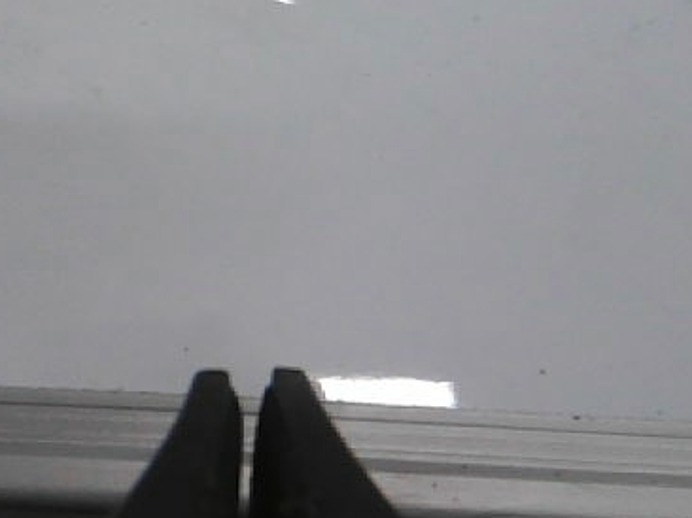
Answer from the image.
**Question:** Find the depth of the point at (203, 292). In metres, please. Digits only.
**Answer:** 0.168

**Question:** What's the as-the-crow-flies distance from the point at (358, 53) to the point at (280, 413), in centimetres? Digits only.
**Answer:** 9.1

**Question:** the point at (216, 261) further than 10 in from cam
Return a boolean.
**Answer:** false

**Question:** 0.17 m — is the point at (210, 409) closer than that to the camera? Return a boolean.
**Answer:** true

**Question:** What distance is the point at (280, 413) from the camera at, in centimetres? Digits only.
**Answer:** 10.1

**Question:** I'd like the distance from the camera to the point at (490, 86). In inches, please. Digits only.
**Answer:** 6.9

